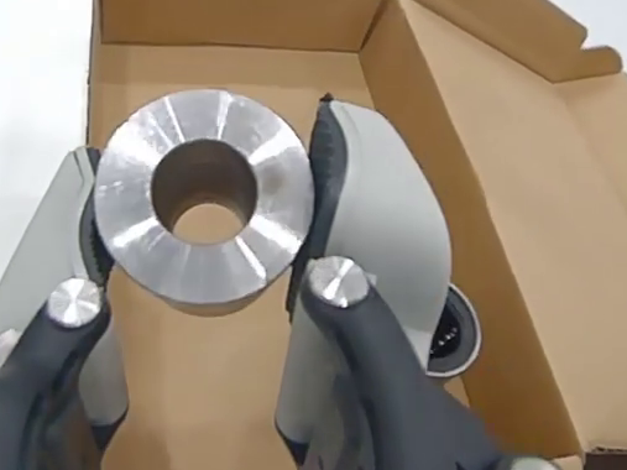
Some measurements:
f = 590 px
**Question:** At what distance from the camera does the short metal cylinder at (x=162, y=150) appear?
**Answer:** It's about 112 millimetres away.

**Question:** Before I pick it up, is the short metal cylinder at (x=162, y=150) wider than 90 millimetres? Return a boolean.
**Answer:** false

